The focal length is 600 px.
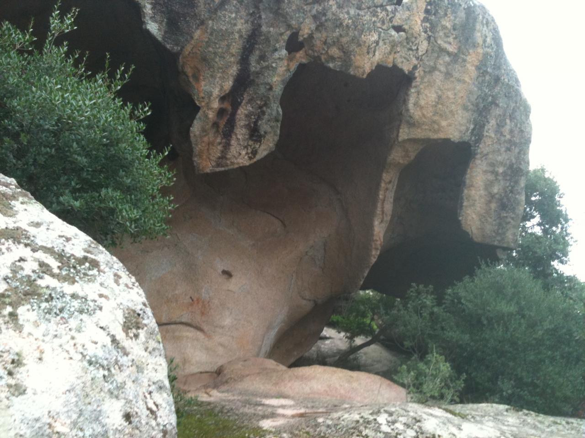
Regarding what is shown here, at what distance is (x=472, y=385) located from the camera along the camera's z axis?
31.6 feet

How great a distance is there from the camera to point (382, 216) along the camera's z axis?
9250 millimetres

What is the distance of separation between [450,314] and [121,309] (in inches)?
340

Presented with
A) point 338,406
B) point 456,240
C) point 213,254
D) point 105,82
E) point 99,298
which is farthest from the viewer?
point 456,240

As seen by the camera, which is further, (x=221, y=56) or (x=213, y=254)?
(x=213, y=254)

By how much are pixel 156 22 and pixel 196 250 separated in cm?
356

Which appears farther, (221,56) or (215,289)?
(215,289)

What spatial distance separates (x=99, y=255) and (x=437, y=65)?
6.56 meters

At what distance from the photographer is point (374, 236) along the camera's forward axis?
30.6 ft

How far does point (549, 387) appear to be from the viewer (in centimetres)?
909

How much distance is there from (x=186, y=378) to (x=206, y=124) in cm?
324

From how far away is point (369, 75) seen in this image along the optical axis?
28.8ft

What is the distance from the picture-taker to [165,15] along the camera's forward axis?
6.36m

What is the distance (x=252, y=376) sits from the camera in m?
6.85

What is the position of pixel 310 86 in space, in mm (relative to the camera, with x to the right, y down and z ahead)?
(274, -2011, 9047)

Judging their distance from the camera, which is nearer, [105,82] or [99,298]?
[99,298]

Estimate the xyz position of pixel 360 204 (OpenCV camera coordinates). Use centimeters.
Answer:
(109, -23, 952)

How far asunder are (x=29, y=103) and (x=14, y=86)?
0.88 feet

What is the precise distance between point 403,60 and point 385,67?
0.40 metres

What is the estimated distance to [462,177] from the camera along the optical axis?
9.86 metres

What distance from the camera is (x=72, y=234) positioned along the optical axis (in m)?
3.12

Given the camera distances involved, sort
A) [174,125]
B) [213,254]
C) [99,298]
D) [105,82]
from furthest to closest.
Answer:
[213,254] → [174,125] → [105,82] → [99,298]

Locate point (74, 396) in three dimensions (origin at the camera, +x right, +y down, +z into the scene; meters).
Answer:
(-0.82, 0.67, 2.25)
